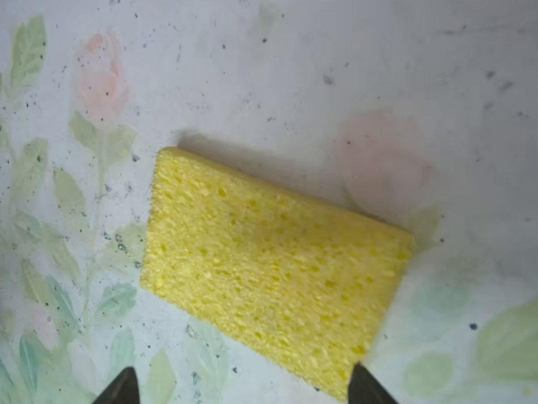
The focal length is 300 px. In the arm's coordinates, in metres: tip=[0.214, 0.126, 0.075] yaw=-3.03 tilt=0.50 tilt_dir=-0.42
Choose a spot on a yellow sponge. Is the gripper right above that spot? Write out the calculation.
Yellow sponge: pixel (288, 269)
Spot straight below the gripper: (283, 308)
Error right in the image ≈ 0.001 m
Error up in the image ≈ 0.018 m
Image right, in the arm's axes = (cos(yaw), sin(yaw)) = (cos(-3.03), sin(-3.03)) = (-0.994, -0.111)
Image up, in the arm's axes = (-sin(yaw), cos(yaw)) = (0.111, -0.994)
Move = error right × image right + error up × image up = 0.001 × (-0.994, -0.111) + 0.018 × (0.111, -0.994) = (0.001, -0.018) m
Goal = tip + move = (0.214, 0.126) + (0.001, -0.018) = (0.215, 0.108) m
Distance to move = √(0.001² + (-0.018)²) = 0.018 m
Lined up (within 0.02 m)? 0.018 < 0.02, so yes
